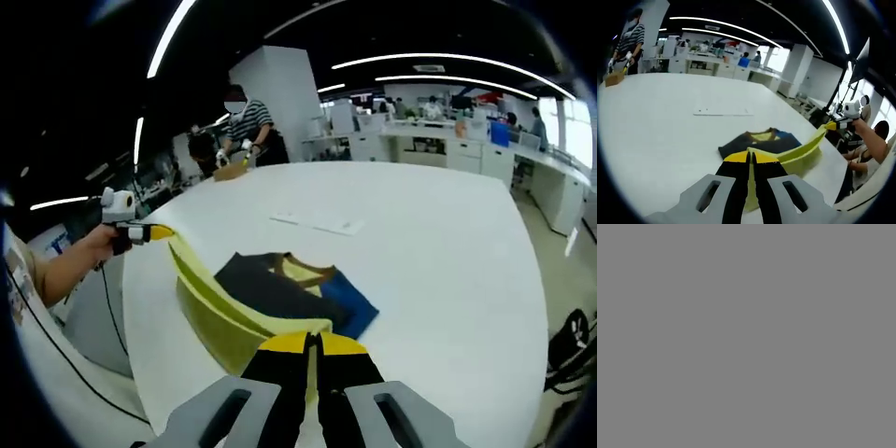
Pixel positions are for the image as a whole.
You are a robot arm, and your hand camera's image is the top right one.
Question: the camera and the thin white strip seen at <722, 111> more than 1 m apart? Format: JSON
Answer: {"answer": false}

